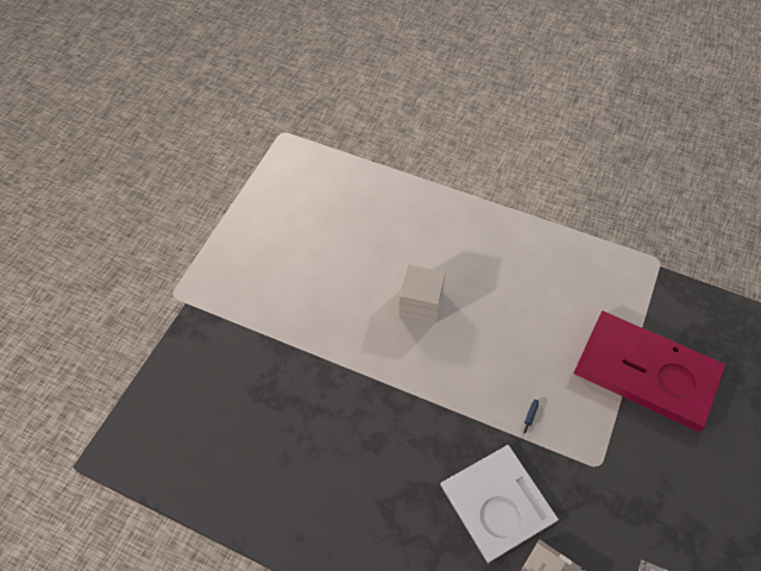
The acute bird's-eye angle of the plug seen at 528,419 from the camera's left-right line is 66°.
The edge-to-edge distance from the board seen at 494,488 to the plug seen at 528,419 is 26 millimetres.
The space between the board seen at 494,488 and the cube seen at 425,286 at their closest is 193 millimetres.
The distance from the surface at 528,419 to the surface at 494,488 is 100 millimetres.
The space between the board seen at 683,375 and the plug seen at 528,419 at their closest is 65 millimetres.
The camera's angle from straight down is 31°.
